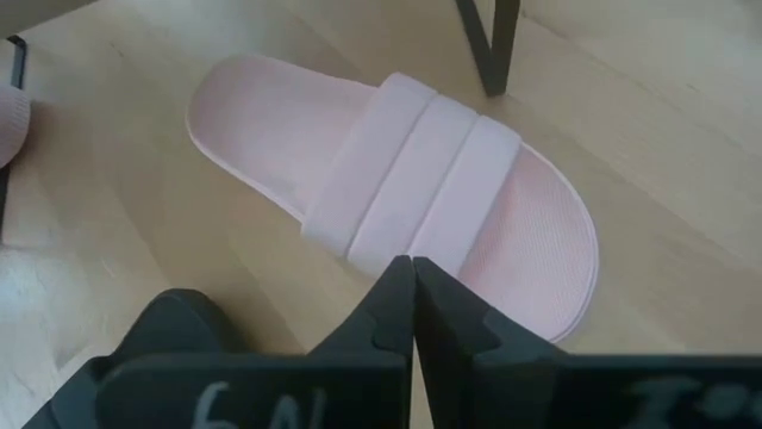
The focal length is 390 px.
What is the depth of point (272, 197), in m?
0.22
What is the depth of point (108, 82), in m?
0.32
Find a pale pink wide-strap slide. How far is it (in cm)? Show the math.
Position in the image: (405, 196)
Edge pixels: (357, 265), (443, 96)
Size in pixels = √((443 − 357)² + (265 − 96)²) = 190 px
True size ≈ 8.9 cm
Depth = focal length × true size ÷ size in pixels = 390 × 8.9 ÷ 190 = 18.3 cm
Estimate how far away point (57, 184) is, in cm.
30.5
